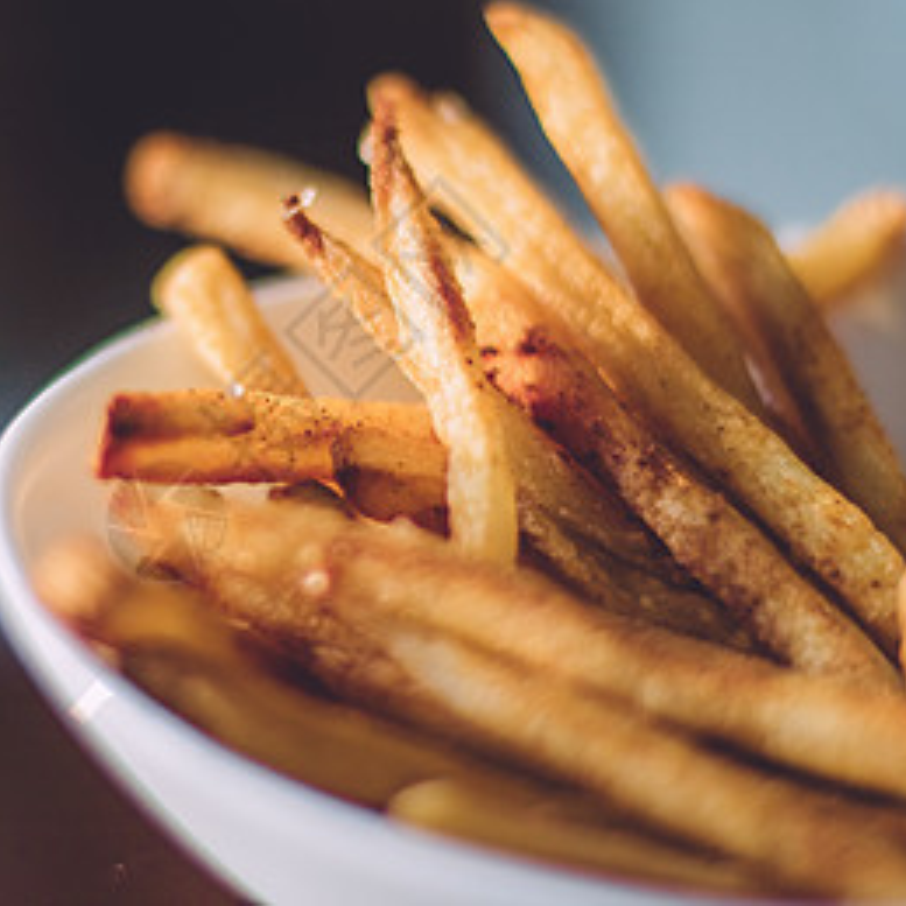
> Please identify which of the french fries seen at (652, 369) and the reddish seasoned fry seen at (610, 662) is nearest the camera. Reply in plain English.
In the depth comparison of the french fries seen at (652, 369) and the reddish seasoned fry seen at (610, 662), the closer one is the reddish seasoned fry.
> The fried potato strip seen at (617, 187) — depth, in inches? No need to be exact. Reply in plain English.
The fried potato strip seen at (617, 187) has a depth from the camera of 9 inches.
